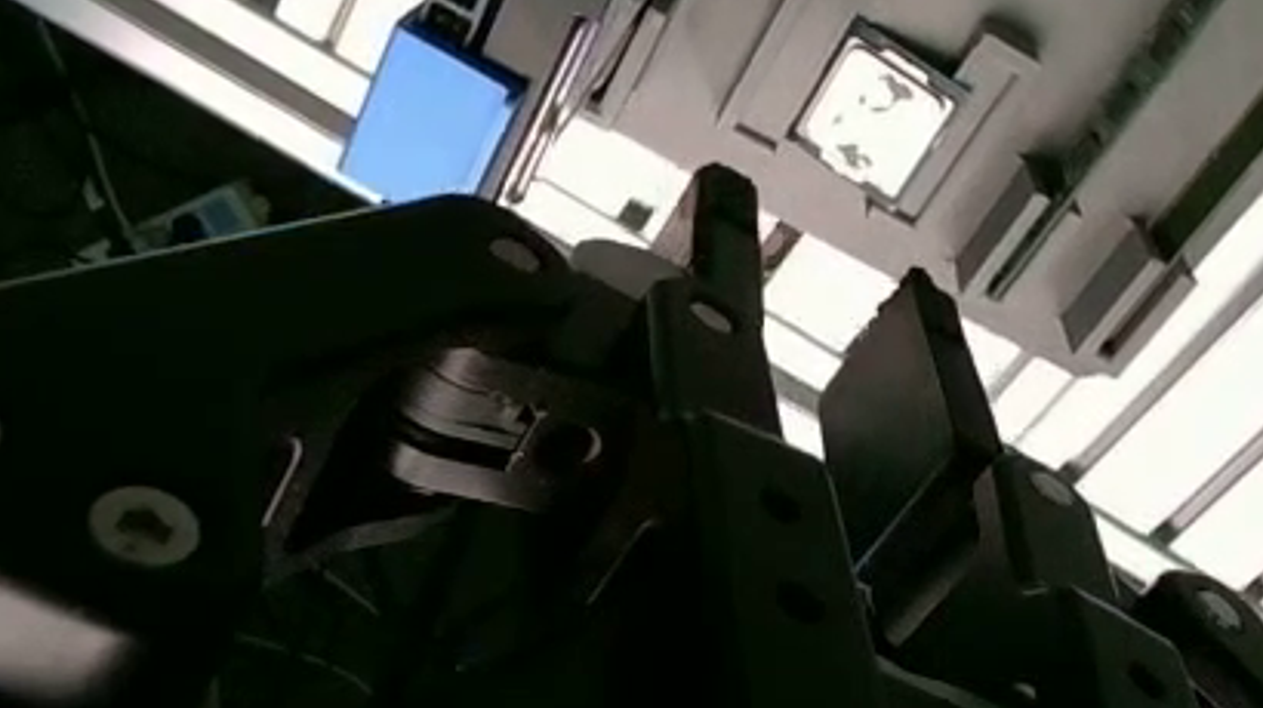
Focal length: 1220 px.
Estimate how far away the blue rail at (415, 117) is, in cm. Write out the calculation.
Physical size ≈ 2.0 cm
Edge pixels: (369, 94), (491, 155)
Size in pixels = √((491 − 369)² + (155 − 94)²) = 136 px
Distance from the camera = focal length × physical size / size in pixels = 1220 × 2.0 / 136 = 17.9 cm
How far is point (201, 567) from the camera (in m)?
0.069
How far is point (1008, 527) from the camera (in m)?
0.118
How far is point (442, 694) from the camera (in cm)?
7.5
